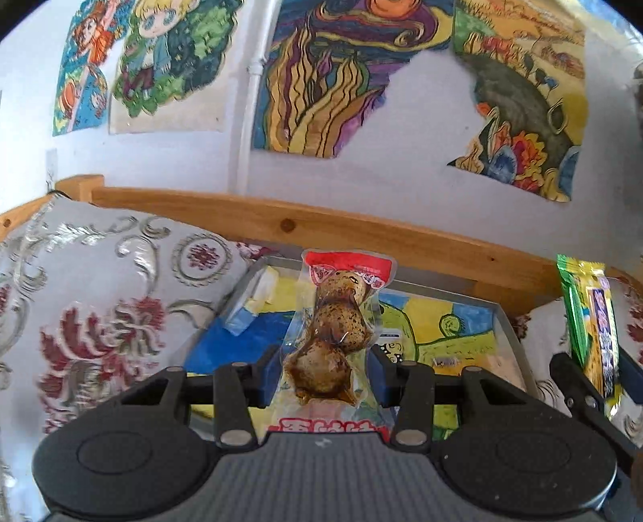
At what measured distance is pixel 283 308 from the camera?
1.223 feet

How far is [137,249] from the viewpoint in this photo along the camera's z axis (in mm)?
280

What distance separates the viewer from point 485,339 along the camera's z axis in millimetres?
363

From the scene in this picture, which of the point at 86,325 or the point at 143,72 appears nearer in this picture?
the point at 86,325

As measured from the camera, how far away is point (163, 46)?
338 millimetres

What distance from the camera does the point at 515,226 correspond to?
1.343ft

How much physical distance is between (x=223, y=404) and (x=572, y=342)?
0.182m

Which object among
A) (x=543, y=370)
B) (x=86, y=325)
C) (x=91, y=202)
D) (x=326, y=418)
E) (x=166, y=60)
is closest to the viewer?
(x=326, y=418)

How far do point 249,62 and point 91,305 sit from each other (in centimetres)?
39.2

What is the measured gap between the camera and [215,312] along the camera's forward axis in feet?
0.985

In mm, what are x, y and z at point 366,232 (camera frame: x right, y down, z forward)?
(55, -60, 380)

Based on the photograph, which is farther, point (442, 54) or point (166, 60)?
point (166, 60)

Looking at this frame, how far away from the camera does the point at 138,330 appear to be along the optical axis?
0.808 ft

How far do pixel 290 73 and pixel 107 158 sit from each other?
39.0cm

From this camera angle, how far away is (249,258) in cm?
37.8

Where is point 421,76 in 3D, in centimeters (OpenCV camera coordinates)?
(13.9, -29.0, 33.7)

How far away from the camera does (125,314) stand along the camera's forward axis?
9.75 inches

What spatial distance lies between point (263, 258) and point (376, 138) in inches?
9.24

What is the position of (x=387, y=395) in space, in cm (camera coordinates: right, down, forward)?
(2.3, 4.2, 9.9)

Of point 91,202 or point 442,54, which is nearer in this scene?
point 442,54

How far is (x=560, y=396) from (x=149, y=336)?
0.449 m

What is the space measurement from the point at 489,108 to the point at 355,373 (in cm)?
42.6

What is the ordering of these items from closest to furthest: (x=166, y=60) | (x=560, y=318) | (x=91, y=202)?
(x=560, y=318) < (x=166, y=60) < (x=91, y=202)
